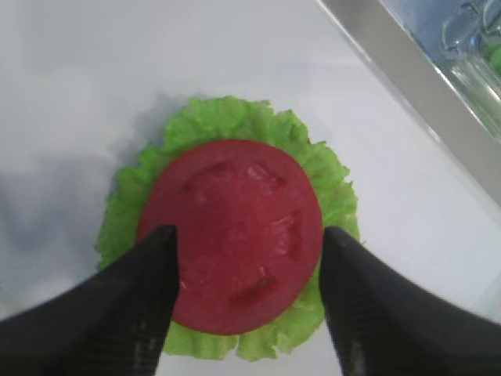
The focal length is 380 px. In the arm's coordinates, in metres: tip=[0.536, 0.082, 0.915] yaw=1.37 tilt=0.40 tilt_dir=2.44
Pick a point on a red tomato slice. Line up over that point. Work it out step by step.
Red tomato slice: pixel (240, 201)
Where the gripper would land: (232, 233)
Error right in the picture: about 0.003 m
Error up in the picture: about 0.013 m
Picture right, in the arm's axes = (cos(yaw), sin(yaw)) = (cos(1.37), sin(1.37)) = (0.199, 0.980)
Picture up, in the arm's axes = (-sin(yaw), cos(yaw)) = (-0.980, 0.199)
Move = error right * picture right + error up * picture up = 0.003 * (0.199, 0.980) + 0.013 * (-0.980, 0.199) = (-0.012, 0.006) m
Target = tip + move = (0.536, 0.082) + (-0.012, 0.006) = (0.524, 0.088) m
Length of the move = sqrt((-0.012)^2 + 0.006^2) = 0.013 m
Lined up before the move (within 0.02 m)? 0.013 < 0.02, so yes
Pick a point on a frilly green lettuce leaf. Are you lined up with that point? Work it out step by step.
Frilly green lettuce leaf: pixel (204, 121)
Where the gripper would land: (232, 233)
Error right in the picture: about -0.012 m
Error up in the picture: about 0.048 m
Picture right, in the arm's axes = (cos(yaw), sin(yaw)) = (cos(1.37), sin(1.37)) = (0.199, 0.980)
Picture up, in the arm's axes = (-sin(yaw), cos(yaw)) = (-0.980, 0.199)
Move = error right * picture right + error up * picture up = -0.012 * (0.199, 0.980) + 0.048 * (-0.980, 0.199) = (-0.049, -0.002) m
Target = tip + move = (0.536, 0.082) + (-0.049, -0.002) = (0.487, 0.080) m
Length of the move = sqrt((-0.049)^2 + (-0.002)^2) = 0.049 m
Lined up (within 0.02 m)? 0.049 >= 0.02, so no
